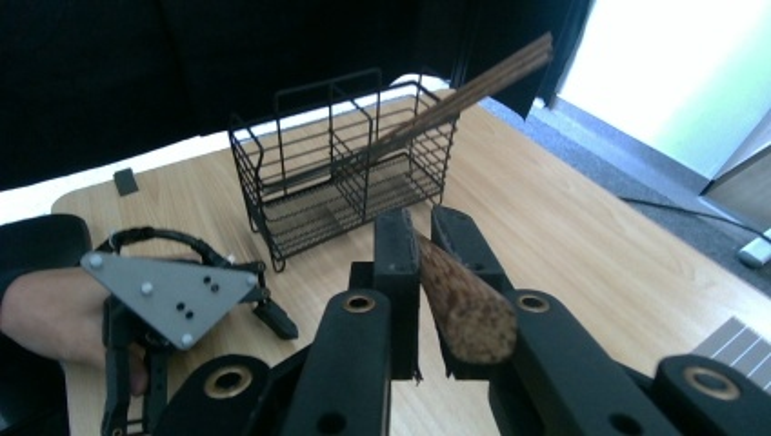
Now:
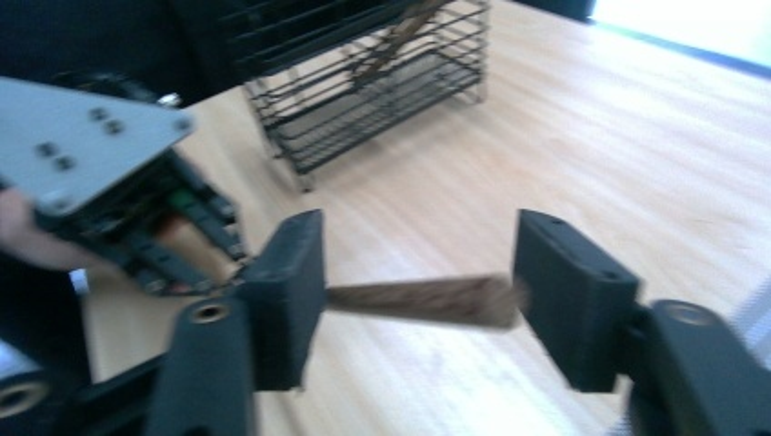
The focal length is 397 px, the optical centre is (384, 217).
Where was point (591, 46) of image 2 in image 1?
[538, 166]
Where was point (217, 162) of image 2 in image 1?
[201, 226]
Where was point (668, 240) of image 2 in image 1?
hidden
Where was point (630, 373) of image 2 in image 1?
on the gripper
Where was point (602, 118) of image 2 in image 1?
[532, 241]
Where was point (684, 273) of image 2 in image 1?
hidden
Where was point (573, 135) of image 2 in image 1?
[507, 253]
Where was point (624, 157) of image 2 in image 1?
[542, 280]
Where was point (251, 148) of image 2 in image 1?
[236, 216]
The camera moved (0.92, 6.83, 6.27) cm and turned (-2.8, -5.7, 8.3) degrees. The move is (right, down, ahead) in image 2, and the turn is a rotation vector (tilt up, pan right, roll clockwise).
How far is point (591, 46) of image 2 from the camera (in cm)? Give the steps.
Match in image 1: (538, 166)
Lens distortion: small
Corrected for the turn = (538, 166) rotated by (2.8, 5.7, -8.3) degrees = (576, 118)
Shift in y = 118 - 46 = 72 px
Pixels from centre = 118 - 217 = -99 px
Depth = (focal length * move down - pixels from centre * move ahead) / shift = (397 * 6.83 - (-99) * 6.27) / 72 = (2711.51 - (-620.73)) / 72 = 3332.24 / 72 = 46.3 cm
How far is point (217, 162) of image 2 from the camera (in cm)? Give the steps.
Match in image 1: (201, 226)
Lens distortion: small
Corrected for the turn = (201, 226) rotated by (2.8, 5.7, -8.3) degrees = (249, 229)
Shift in y = 229 - 162 = 67 px
Pixels from centre = 229 - 217 = 12 px
Depth = (focal length * move down - pixels from centre * move ahead) / shift = (397 * 6.83 - 12 * 6.27) / 67 = (2711.51 - 75.24) / 67 = 2636.27 / 67 = 39.3 cm
